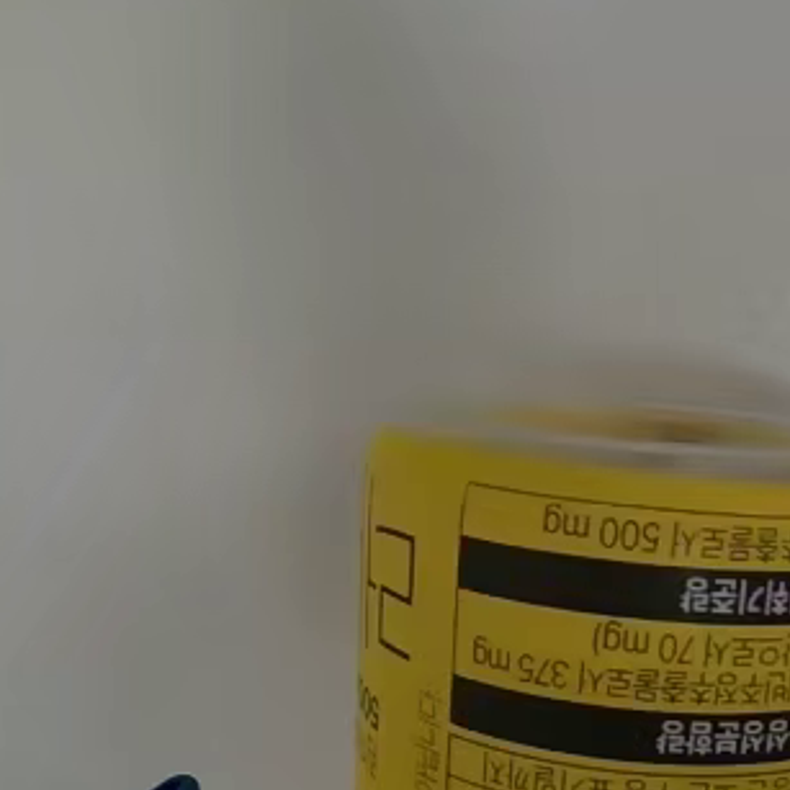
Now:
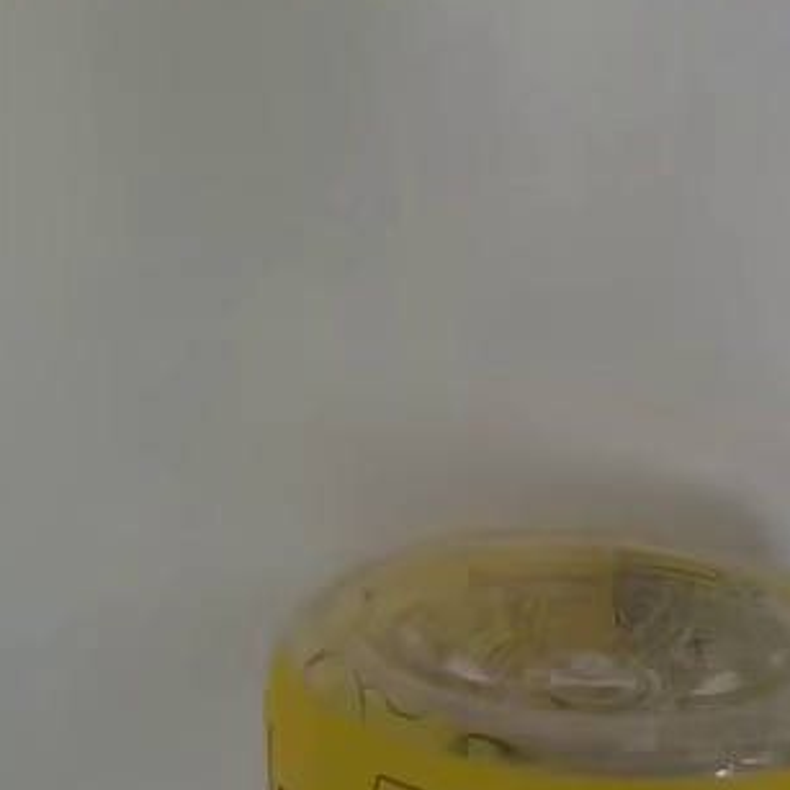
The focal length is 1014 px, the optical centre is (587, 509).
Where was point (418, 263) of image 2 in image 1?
[503, 158]
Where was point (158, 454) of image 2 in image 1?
[268, 327]
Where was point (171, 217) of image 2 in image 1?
[292, 118]
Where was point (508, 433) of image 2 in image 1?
[576, 308]
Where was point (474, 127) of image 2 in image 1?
[556, 40]
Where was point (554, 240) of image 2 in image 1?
[622, 137]
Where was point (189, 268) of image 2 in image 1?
[305, 163]
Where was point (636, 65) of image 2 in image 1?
out of view
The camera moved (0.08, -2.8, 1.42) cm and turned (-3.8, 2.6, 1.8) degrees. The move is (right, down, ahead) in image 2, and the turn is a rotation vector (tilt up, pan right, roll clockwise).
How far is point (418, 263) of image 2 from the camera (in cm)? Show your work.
Same point in image 1: (503, 158)
Lens distortion: small
With the camera's turn undone = (503, 158) rotated by (3.8, -2.6, -1.8) degrees = (441, 82)
Shift in y = 82 − 263 = -181 px
Pixels from centre = 82 − 509 = -427 px
Depth = (focal length × move down − pixels from centre × move ahead) / shift = (1014 × (-2.8) − (-427) × 1.42) / (-181) = (-2839.2 − (-606.34)) / (-181) = -2232.86 / (-181) = 12.3 cm
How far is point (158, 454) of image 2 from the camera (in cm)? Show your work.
Same point in image 1: (268, 327)
Lens distortion: small
With the camera's turn undone = (268, 327) rotated by (3.8, -2.6, -1.8) degrees = (205, 264)
Shift in y = 264 − 454 = -190 px
Pixels from centre = 264 − 509 = -245 px
Depth = (focal length × move down − pixels from centre × move ahead) / shift = (1014 × (-2.8) − (-245) × 1.42) / (-190) = (-2839.2 − (-347.9)) / (-190) = -2491.3 / (-190) = 13.1 cm
